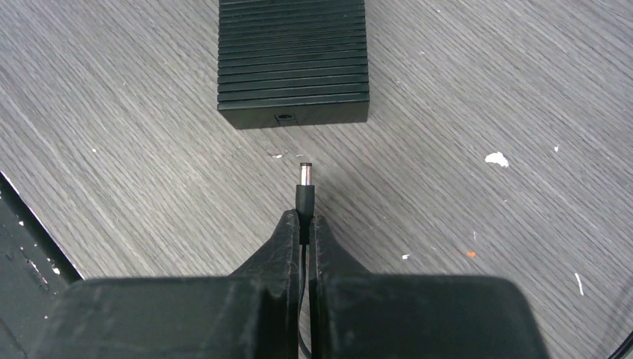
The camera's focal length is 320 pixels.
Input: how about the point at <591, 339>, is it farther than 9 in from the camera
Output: no
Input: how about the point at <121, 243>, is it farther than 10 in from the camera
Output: no
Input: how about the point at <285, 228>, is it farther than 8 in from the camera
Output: no
